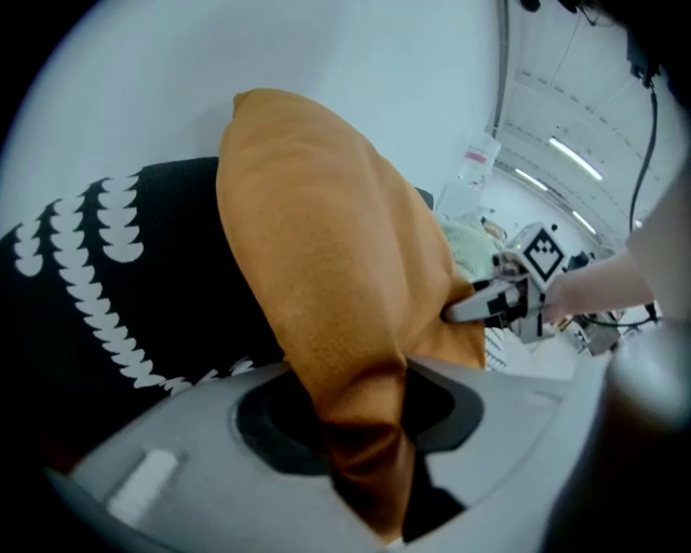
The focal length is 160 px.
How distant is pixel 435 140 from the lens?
584 millimetres

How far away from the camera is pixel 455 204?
1151 millimetres

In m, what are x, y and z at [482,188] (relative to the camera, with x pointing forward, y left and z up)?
(0.978, -1.046, 0.684)

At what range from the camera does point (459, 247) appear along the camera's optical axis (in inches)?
22.87

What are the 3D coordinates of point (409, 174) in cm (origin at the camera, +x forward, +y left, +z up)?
(59.3, -25.3, 42.2)

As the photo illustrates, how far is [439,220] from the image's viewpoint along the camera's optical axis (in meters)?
0.688

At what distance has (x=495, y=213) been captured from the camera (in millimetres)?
4414

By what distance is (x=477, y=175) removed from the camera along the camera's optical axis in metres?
0.966

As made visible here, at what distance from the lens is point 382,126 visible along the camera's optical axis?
0.338 m

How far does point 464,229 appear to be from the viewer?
62.2 centimetres

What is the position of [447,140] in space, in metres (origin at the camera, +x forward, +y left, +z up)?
(0.675, -0.553, 0.756)

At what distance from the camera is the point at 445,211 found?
48.20 inches
